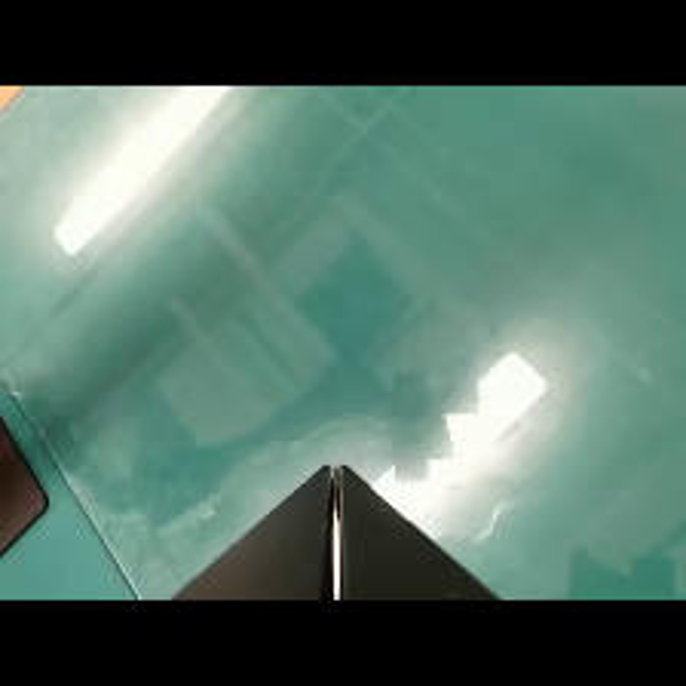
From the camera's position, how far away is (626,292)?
425 mm

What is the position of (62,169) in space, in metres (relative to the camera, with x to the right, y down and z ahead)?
(-0.222, -0.200, 0.664)

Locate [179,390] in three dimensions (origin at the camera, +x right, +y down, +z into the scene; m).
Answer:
(-0.093, 0.007, 0.550)

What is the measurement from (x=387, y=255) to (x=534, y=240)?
0.100 metres

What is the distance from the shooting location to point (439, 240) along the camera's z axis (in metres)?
0.485

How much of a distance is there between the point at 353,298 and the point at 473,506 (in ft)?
0.551

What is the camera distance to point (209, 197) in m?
0.581

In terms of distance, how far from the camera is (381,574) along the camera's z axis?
0.362 feet

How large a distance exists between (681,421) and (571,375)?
0.064 metres

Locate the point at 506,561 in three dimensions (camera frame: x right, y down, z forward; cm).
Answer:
(12.5, 10.8, 42.0)

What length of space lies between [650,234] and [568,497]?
168mm

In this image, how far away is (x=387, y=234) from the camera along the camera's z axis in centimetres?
50.3

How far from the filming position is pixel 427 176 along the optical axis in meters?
0.500

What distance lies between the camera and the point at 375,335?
48.9cm

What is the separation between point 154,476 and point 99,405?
0.085m

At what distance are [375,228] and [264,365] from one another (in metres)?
0.129

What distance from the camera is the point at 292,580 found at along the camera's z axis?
109 mm

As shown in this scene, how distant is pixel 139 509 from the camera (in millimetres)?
541
